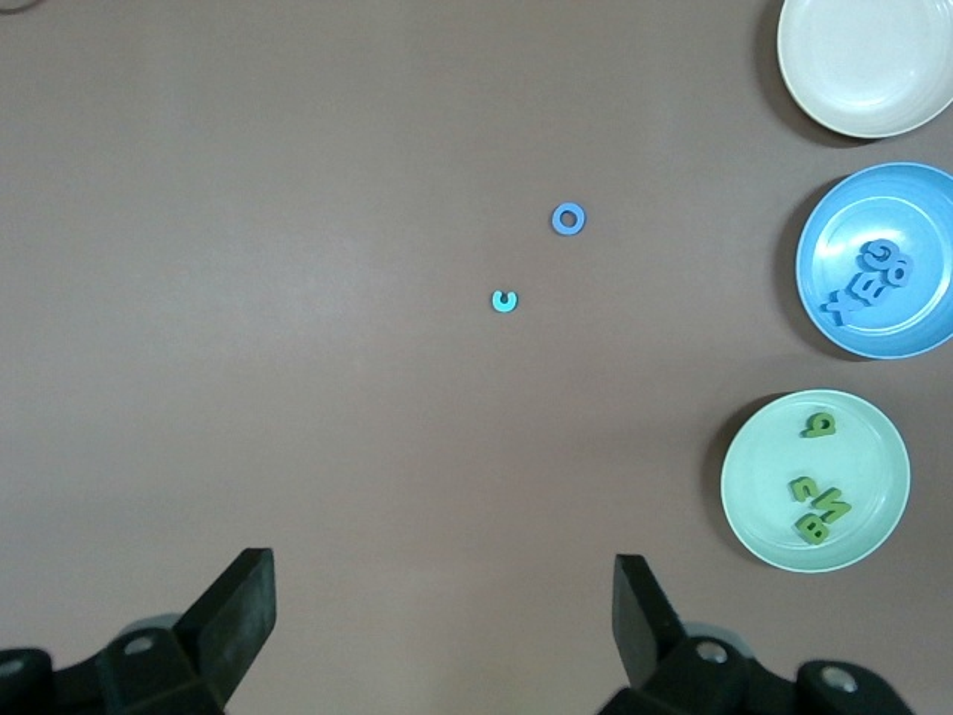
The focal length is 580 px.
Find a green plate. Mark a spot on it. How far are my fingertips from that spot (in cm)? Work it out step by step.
Where the fingertips would meet: pixel (445, 582), depth ≈ 16.4 cm
Green plate: pixel (815, 472), depth ≈ 62.1 cm
Ahead = object depth − fingertip depth = 62.1 − 16.4 = 45.7 cm
Right of the fingertips ≈ 37.2 cm
Down from the fingertips ≈ 5.6 cm
Straight-line distance = √(ahead² + right² + down²) = √(45.7² + 37.2² + 5.6²) = 59.2 cm
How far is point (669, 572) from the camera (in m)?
0.642
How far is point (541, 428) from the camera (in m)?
0.630
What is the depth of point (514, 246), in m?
0.613
